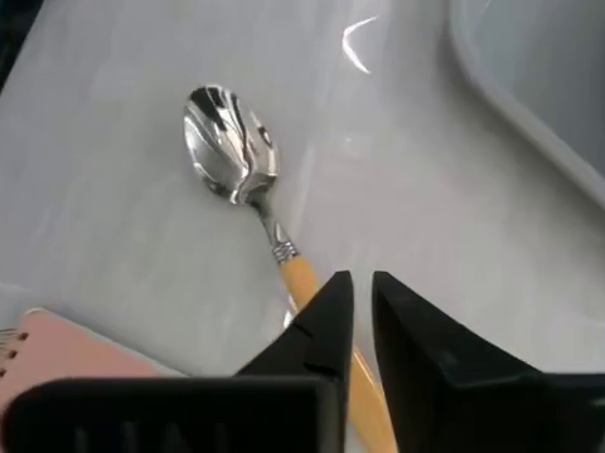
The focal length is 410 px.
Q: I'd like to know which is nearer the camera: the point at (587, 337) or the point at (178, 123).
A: the point at (587, 337)
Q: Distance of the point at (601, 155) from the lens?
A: 8.0 inches
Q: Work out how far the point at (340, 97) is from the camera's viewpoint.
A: 8.7 inches
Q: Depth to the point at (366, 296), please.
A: 7.7 inches
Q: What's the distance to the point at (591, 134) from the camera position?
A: 8.1 inches
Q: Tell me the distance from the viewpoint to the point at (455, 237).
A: 7.8 inches
